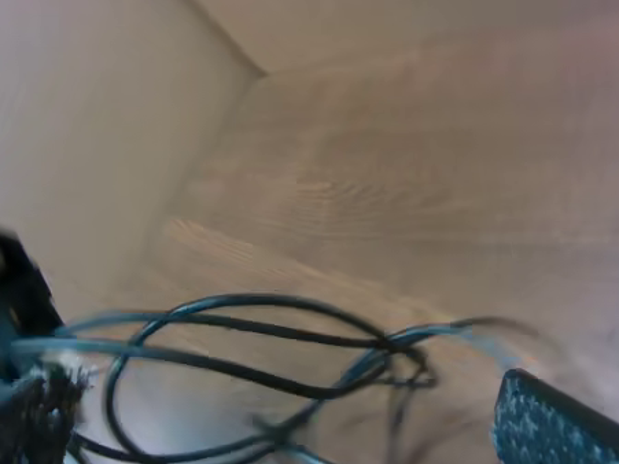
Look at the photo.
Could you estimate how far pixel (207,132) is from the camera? 40.4 inches.
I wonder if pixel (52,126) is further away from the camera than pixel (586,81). Yep.
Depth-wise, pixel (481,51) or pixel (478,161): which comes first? Pixel (478,161).
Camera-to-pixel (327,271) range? 21.5 inches.
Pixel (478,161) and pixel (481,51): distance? 7.4 inches.
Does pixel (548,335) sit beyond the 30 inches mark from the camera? Nope.
